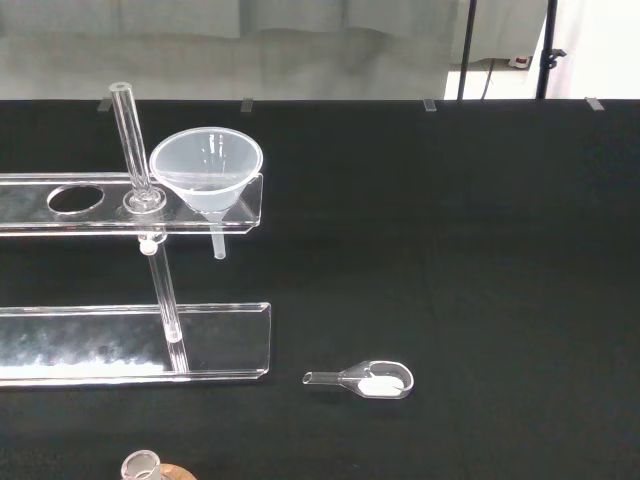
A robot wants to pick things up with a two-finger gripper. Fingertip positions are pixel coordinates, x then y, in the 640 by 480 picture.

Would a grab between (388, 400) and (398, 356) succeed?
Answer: Yes

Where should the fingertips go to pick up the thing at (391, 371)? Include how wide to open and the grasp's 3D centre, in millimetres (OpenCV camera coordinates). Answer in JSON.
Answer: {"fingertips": [[375, 398], [383, 355]], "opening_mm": 53, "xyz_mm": [56, 134, 606]}

